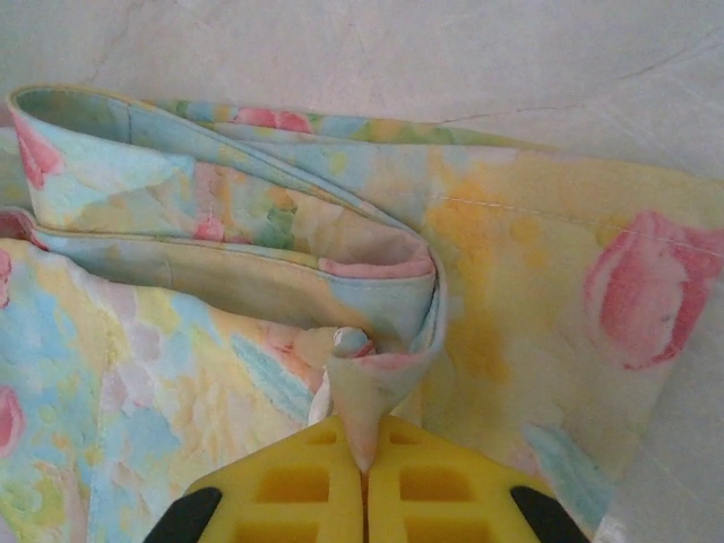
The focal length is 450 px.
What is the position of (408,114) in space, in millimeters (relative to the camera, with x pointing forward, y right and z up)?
(113, 13, 40)

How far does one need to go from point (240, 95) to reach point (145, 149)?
0.033 m

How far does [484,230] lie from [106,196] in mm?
117

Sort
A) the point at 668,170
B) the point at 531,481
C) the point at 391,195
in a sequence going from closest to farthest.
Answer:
1. the point at 531,481
2. the point at 668,170
3. the point at 391,195

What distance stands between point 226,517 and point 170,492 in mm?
95

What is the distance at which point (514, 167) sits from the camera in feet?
0.325

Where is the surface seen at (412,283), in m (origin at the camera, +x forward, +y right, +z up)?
(0.104, 0.013, -0.002)

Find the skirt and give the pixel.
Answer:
[373, 390]

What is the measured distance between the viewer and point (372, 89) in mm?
116

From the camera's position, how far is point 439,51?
10.7 cm

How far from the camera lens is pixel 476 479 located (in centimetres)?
6.6

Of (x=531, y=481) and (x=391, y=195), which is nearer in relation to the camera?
(x=531, y=481)

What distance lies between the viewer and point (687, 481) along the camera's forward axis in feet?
0.308

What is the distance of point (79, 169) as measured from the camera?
138 millimetres

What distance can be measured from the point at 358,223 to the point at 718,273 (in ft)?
0.250

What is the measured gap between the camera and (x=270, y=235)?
0.124 metres

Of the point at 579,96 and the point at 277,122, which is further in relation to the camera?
the point at 277,122

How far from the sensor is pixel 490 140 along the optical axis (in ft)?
0.340
